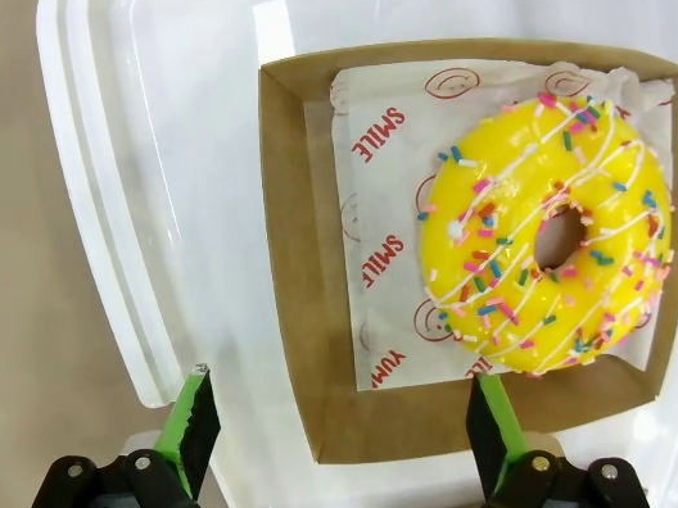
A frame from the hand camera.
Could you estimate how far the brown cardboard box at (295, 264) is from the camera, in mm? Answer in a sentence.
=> From where the picture was taken, the brown cardboard box at (295, 264) is about 145 millimeters away.
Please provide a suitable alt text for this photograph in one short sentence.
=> A yellow-iced doughnut with colourful sprinkles sits in a paper-lined cardboard box between two gripper fingers.
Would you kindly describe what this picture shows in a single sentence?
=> The picture shows a gripper with black and green fingers over a white plastic surface, on which an open brown cardboard box holds a yellow doughnut with white drizzle and sprinkles on printed paper.
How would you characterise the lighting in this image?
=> Bright, with some glare on the white plastic.
